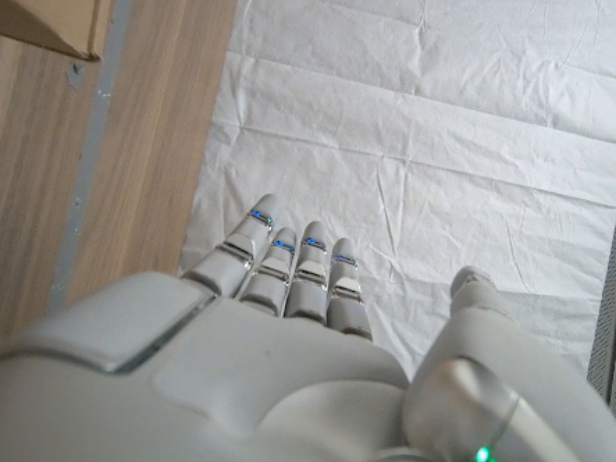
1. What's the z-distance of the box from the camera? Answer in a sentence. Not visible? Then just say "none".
Measured from the camera, the box is 5.2 in away.
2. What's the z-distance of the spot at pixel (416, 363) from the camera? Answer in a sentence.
The depth at the spot at pixel (416, 363) is 21.1 in.
